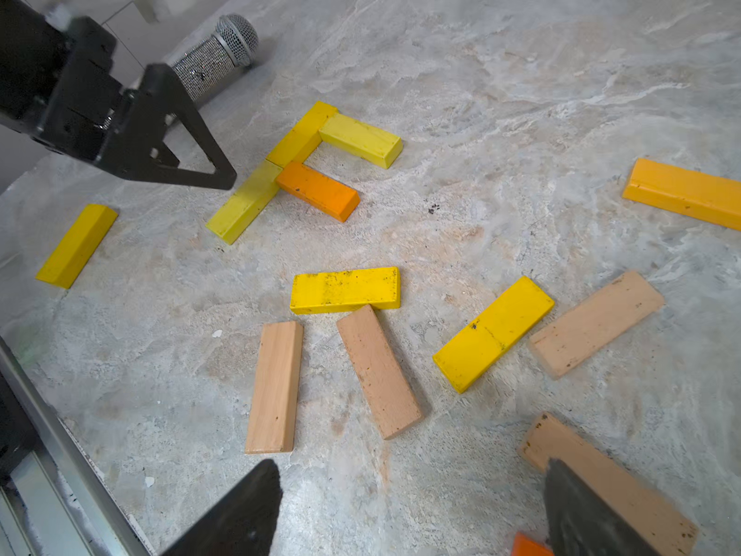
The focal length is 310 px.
Q1. How big is the gap between the gripper tips and the orange bar at column 322, row 192? Use a full sentence.
A1. Right now, the orange bar at column 322, row 192 is 26.6 cm from the gripper tips.

Q2. Determine whether the yellow bar at column 257, row 190 is positioned to the right of the gripper in the frame. (yes/no)
A2. No.

Q3. I need the approach-axis distance from the fingertips to the propped yellow block at column 63, row 267. Use a full sentence.
A3. The propped yellow block at column 63, row 267 lies ahead of the gripper tips, along the gripper axis, by 23.3 cm.

Q4. Does the propped yellow block at column 63, row 267 lie left or right of the jaws? Use a full sentence.
A4. The side of the gripper that the propped yellow block at column 63, row 267 is on is the left.

Q5. Need the vertical delta between the gripper's pointing axis and the yellow bar at column 257, row 190 in tool coordinates. Use a full sentence.
A5. Aligning the fingers with the yellow bar at column 257, row 190, as seen in the wrist camera, takes a vertical move of 3.3 cm up.

Q6. How far does the TCP still need to travel forward to reach the level of the yellow bar at column 257, row 190? Use a full sentence.
A6. Looking down the gripper's axis, the fingertips are behind the yellow bar at column 257, row 190 by 26.8 cm.

